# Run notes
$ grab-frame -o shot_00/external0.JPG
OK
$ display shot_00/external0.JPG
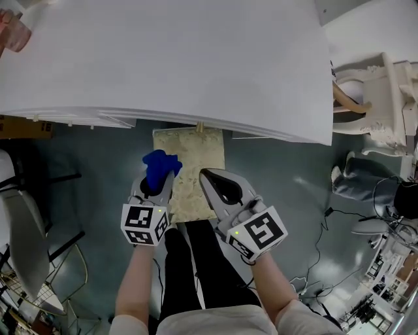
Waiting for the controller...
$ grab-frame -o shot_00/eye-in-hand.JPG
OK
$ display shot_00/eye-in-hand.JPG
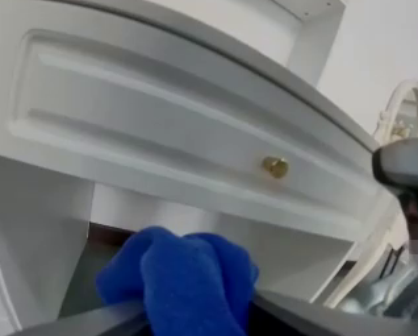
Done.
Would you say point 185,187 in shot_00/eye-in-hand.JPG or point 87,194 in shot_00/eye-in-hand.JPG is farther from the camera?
point 87,194 in shot_00/eye-in-hand.JPG

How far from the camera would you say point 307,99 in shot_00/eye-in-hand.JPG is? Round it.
approximately 19 centimetres

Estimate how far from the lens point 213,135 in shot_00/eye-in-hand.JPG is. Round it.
approximately 18 centimetres

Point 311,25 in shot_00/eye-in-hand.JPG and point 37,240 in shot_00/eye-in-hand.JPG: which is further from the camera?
point 311,25 in shot_00/eye-in-hand.JPG

